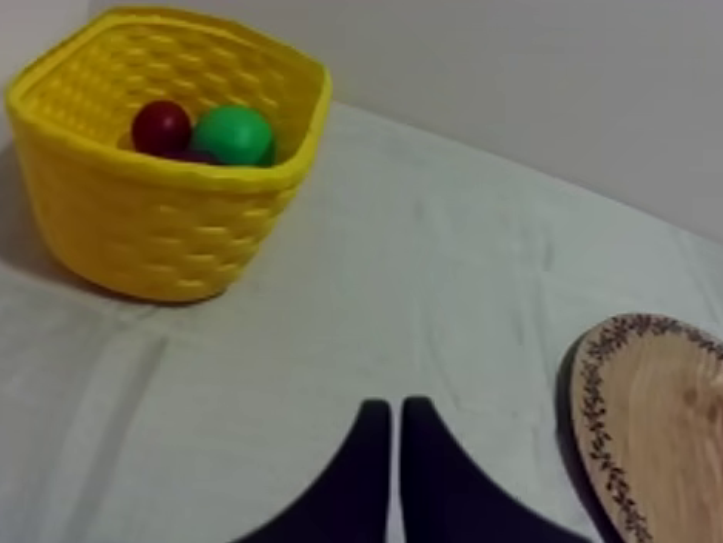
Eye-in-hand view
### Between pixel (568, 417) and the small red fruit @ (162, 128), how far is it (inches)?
about 13.9 inches

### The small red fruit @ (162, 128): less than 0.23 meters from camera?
nope

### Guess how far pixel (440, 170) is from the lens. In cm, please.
about 59.9 centimeters

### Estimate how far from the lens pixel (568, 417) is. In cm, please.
about 38.0 centimeters

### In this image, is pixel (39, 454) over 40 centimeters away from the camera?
nope

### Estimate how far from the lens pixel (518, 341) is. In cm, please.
about 42.8 centimeters

